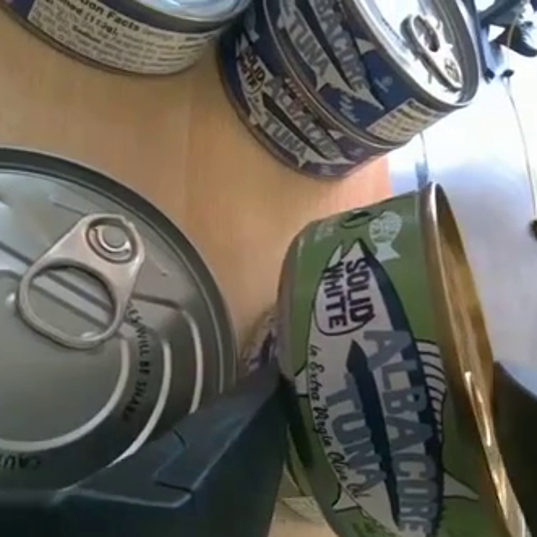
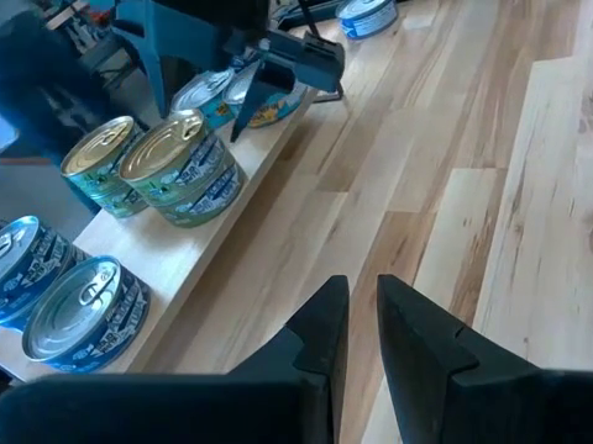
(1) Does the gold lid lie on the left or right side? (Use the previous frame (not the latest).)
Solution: right
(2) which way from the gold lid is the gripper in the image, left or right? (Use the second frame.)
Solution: right
